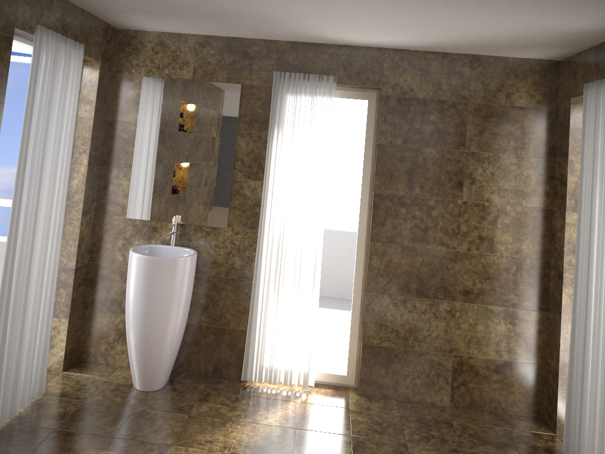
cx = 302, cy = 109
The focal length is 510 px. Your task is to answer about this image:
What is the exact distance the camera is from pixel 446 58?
377cm

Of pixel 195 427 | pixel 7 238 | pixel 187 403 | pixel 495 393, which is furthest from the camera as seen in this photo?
pixel 495 393

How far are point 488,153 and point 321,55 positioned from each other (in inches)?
55.7

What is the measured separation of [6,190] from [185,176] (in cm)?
124

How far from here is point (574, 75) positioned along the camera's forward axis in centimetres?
347

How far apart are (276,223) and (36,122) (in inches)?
68.1

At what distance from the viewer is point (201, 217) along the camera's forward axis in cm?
378

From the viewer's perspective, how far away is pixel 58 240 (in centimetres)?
327

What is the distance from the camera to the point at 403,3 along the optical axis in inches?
106

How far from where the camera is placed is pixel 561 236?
3463 mm

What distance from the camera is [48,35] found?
300 cm

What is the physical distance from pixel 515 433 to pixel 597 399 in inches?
29.4

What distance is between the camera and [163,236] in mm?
3801

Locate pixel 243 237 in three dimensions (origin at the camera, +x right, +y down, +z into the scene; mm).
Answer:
(-437, 945, 3758)

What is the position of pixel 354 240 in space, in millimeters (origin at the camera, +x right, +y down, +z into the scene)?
(637, 1592, 6217)

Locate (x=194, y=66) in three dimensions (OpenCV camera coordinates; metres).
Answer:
(-0.82, -0.33, 3.90)

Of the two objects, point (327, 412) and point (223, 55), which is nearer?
point (327, 412)

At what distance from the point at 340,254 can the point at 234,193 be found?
2.85 m

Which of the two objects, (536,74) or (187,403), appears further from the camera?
(536,74)

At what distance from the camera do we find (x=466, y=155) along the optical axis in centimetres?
370

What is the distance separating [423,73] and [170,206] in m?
2.12

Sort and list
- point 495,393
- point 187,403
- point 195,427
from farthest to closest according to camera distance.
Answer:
point 495,393
point 187,403
point 195,427
